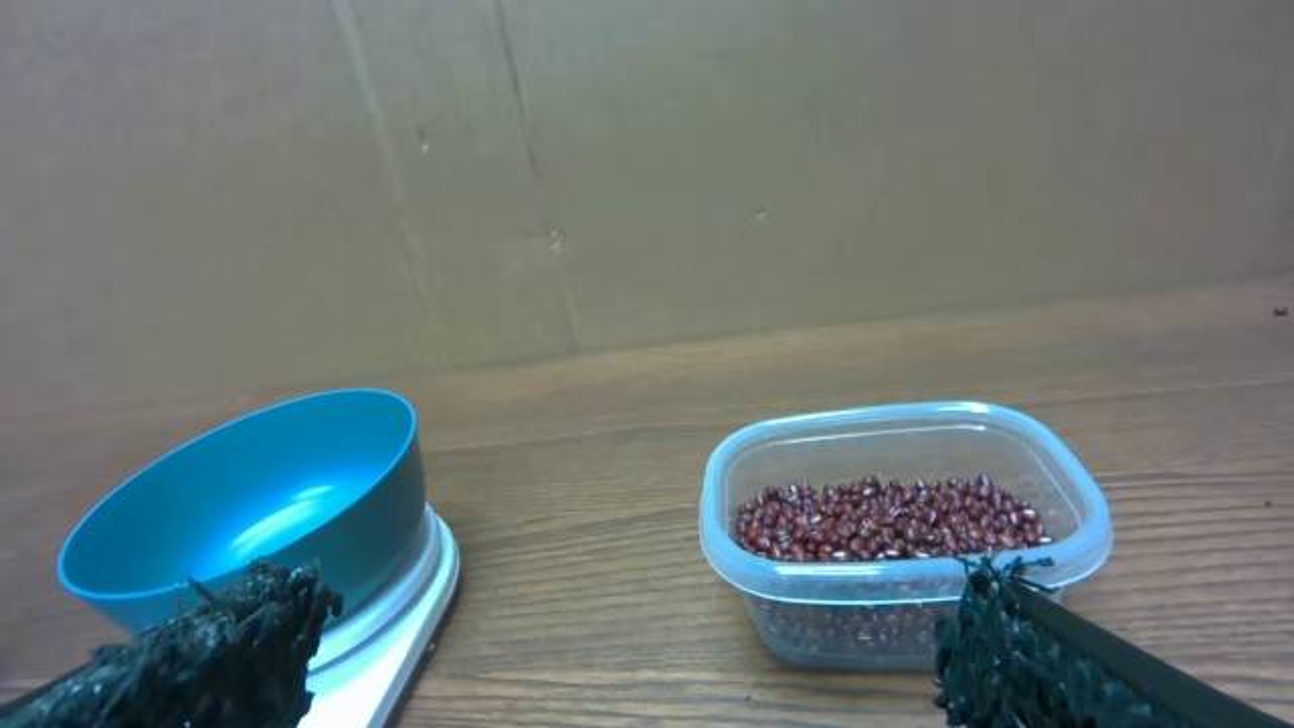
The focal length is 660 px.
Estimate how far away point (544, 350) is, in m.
0.666
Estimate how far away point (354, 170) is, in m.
0.615
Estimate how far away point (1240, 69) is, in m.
0.494
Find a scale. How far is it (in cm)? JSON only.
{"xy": [375, 646], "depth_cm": 32.0}
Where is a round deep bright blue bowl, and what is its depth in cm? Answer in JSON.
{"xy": [290, 488], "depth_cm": 40.9}
